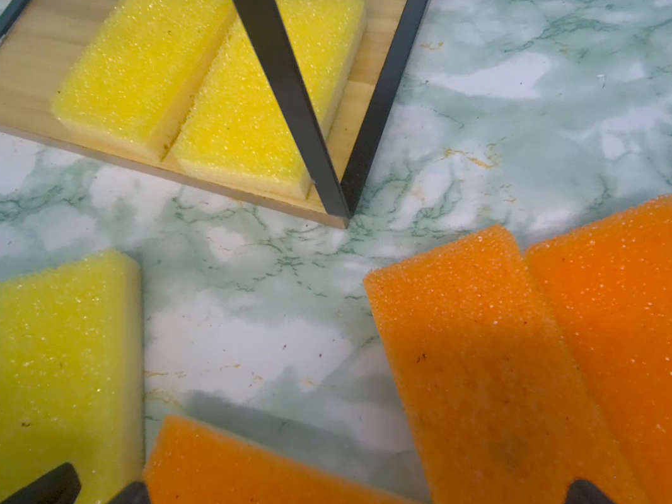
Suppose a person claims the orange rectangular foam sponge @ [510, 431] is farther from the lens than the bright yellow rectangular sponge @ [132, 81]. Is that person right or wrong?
wrong

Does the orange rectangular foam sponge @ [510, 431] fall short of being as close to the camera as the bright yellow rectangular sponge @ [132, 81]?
no

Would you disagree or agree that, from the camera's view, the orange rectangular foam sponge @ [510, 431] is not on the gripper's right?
disagree

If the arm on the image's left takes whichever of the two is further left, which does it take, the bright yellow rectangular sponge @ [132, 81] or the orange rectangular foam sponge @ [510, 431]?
the bright yellow rectangular sponge

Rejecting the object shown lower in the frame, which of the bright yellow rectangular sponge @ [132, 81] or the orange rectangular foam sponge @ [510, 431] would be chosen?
the bright yellow rectangular sponge

